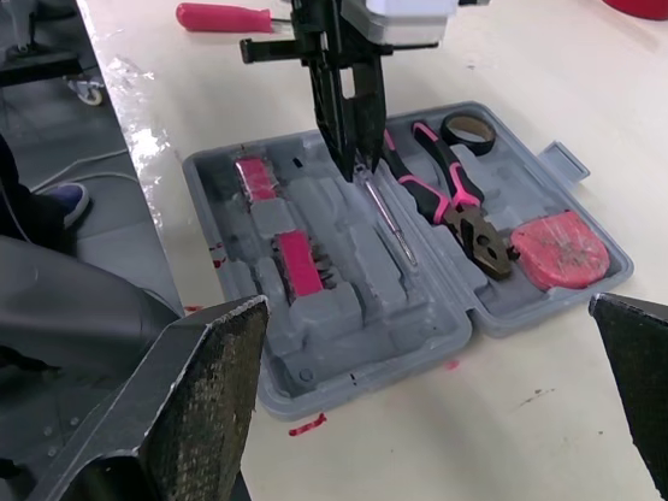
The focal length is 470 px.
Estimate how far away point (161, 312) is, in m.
0.49
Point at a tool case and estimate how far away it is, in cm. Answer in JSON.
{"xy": [391, 318], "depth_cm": 27.1}
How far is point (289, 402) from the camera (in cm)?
23.0
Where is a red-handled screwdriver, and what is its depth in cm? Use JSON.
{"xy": [194, 16], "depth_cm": 44.2}
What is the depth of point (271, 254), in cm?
28.8
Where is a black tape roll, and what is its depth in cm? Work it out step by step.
Location: (461, 124)
Opposite edges: (443, 121), (494, 142)
Apparent size = sqrt((494 - 443)^2 + (142 - 121)^2) = 55 px
Actual size: about 4.2 cm
Depth = focal length * actual size / apparent size = 470 * 4.2 / 55 = 35.9 cm
